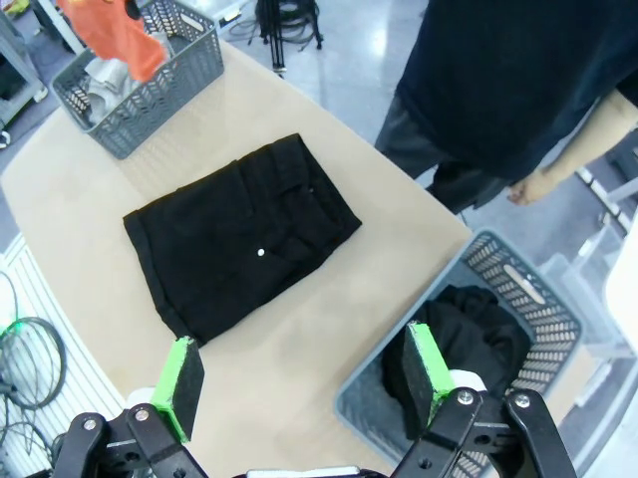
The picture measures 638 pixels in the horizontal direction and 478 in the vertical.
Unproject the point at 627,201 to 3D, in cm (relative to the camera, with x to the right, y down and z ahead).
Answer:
(177.7, -26.4, 151.9)

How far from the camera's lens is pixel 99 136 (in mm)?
509

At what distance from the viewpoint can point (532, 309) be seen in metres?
0.475

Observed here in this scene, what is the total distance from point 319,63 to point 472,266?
1546 millimetres

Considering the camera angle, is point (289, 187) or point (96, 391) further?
point (96, 391)

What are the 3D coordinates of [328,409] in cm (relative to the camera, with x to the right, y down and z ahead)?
(1.6, 23.8, 49.6)

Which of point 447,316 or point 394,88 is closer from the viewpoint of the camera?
point 447,316

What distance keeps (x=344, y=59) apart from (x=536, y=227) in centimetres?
127.5

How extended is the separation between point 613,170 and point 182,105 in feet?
7.233

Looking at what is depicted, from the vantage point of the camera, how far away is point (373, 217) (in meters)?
0.568

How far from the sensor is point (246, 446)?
1.584ft

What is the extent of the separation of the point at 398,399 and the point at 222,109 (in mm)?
574

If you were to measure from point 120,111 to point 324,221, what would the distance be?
384 mm

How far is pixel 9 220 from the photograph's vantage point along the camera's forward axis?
152.2 centimetres

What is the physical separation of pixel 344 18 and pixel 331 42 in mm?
235

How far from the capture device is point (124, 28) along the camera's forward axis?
0.401 metres

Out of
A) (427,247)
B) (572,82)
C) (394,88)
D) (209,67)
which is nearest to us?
(572,82)

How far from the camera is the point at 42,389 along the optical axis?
62.6 cm

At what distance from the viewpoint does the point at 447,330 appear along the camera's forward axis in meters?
0.421

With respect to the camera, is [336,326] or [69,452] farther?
[336,326]

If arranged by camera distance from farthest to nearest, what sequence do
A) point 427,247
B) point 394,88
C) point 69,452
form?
point 394,88 → point 427,247 → point 69,452

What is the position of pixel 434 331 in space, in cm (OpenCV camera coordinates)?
(14.4, 10.3, 42.5)

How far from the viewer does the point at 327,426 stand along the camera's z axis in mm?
490
